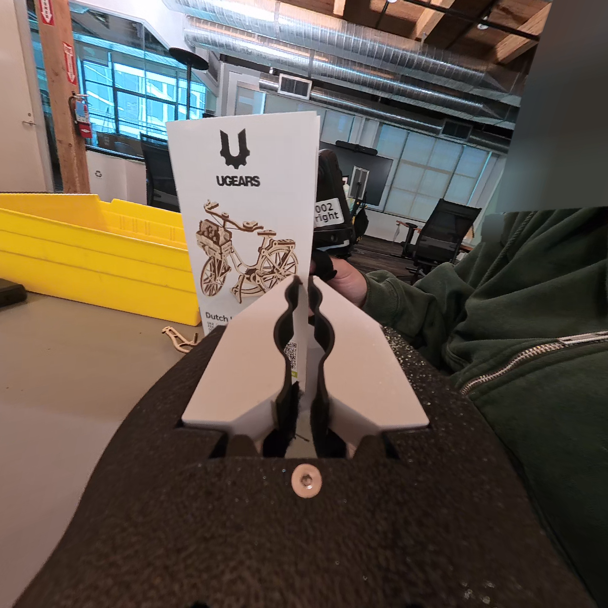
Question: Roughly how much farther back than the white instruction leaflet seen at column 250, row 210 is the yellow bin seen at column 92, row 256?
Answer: I'd say 6.1 inches.

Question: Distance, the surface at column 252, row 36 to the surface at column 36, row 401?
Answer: That's roughly 233.0 inches.

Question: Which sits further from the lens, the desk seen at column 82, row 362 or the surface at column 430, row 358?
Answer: The farther one is the surface at column 430, row 358.

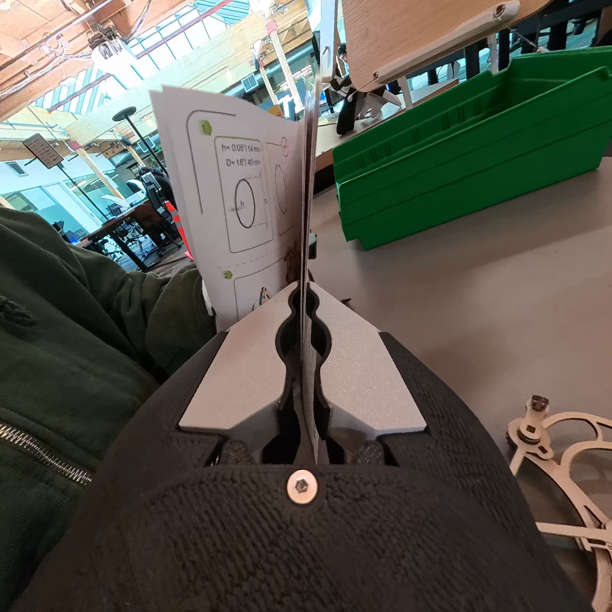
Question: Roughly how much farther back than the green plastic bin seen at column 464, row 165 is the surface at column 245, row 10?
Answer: I'd say 172.2 inches.

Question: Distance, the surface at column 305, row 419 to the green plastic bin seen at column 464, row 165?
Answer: That's roughly 12.3 inches.

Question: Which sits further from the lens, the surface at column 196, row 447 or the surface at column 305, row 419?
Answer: The farther one is the surface at column 305, row 419.

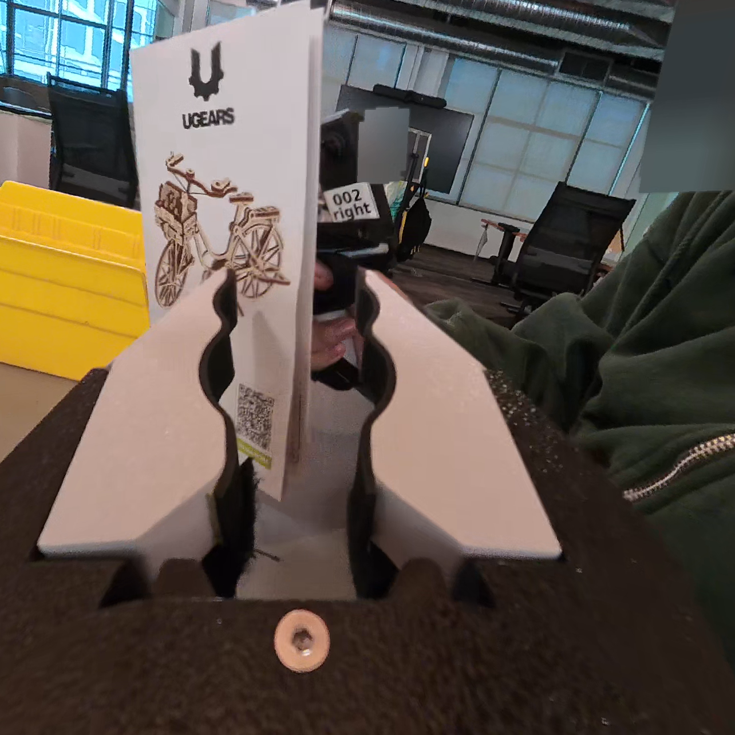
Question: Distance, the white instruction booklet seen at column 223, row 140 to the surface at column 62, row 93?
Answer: That's roughly 91.7 inches.

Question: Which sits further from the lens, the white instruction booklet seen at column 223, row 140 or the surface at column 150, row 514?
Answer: The farther one is the white instruction booklet seen at column 223, row 140.

